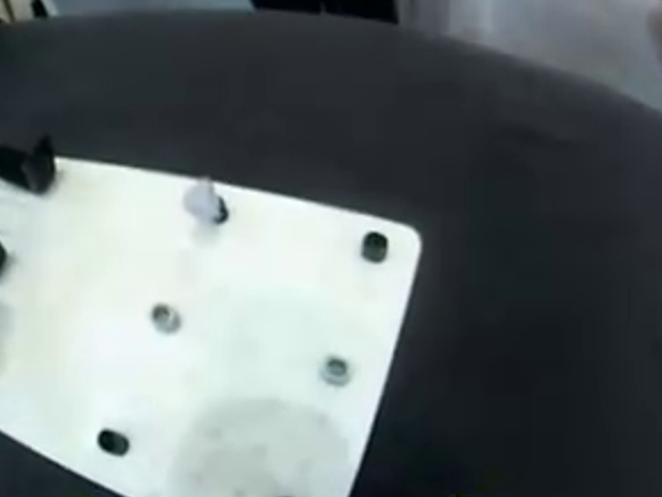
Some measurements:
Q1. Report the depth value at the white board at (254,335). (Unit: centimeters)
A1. That's 20.3 centimeters.

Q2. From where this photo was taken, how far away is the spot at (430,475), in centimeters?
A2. 17.8 centimeters, roughly.

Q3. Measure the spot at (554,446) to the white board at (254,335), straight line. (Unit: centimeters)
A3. Roughly 14.3 centimeters in a straight line.

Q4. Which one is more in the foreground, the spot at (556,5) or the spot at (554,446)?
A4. The closer one is the spot at (554,446).

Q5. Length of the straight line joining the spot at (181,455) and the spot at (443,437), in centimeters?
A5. That's roughly 11.0 centimeters.

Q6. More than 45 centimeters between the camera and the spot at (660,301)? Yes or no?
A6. No

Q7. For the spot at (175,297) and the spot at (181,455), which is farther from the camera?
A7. The spot at (175,297) is the farther one.

